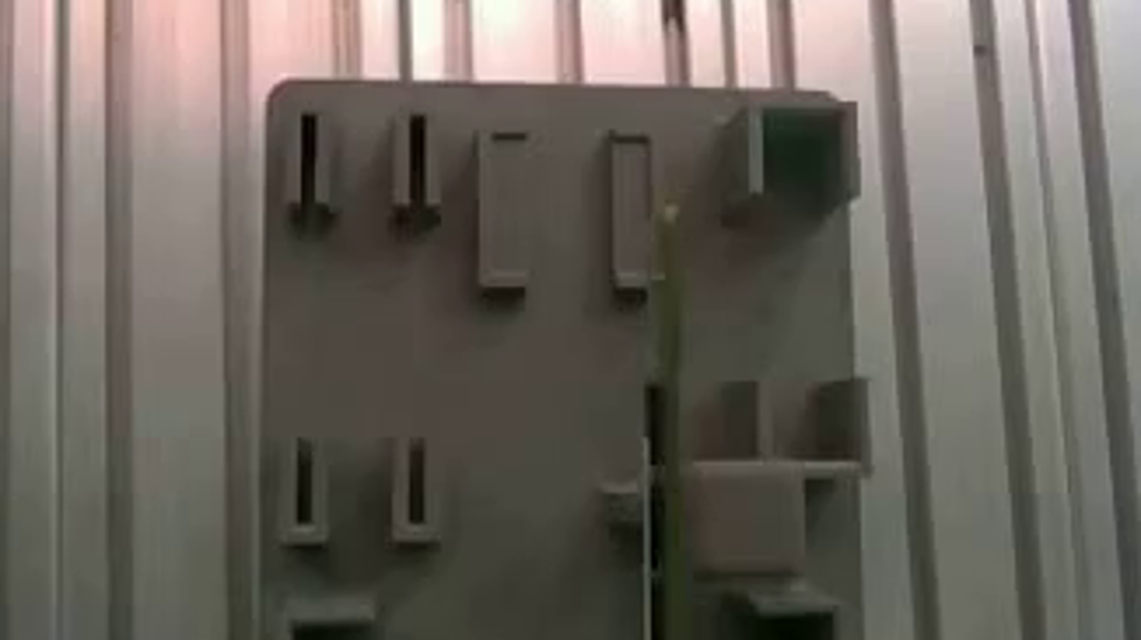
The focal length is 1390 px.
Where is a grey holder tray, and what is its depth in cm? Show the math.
Location: (460, 225)
Edge pixels: (265, 397), (870, 406)
Size in pixels = sqrt((870 - 265)^2 + (406 - 397)^2) = 605 px
Physical size ≈ 20.2 cm
Depth = focal length * physical size / size in pixels = 1390 * 20.2 / 605 = 46.4 cm
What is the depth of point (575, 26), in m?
0.509
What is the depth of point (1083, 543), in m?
0.503
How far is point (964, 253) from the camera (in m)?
0.512
